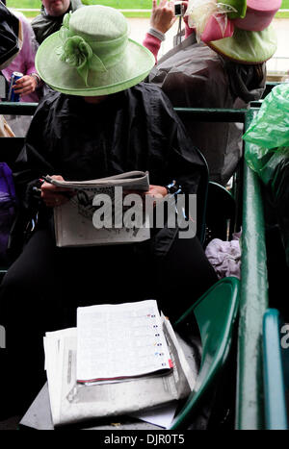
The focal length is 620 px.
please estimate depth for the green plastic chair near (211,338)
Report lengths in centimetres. 164.0 cm
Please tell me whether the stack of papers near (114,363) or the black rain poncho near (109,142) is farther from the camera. the black rain poncho
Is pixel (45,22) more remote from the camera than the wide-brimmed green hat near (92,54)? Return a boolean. true
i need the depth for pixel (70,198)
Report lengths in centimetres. 220.6 cm
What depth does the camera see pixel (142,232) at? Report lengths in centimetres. 223.9 cm
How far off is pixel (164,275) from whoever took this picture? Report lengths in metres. 2.229 m
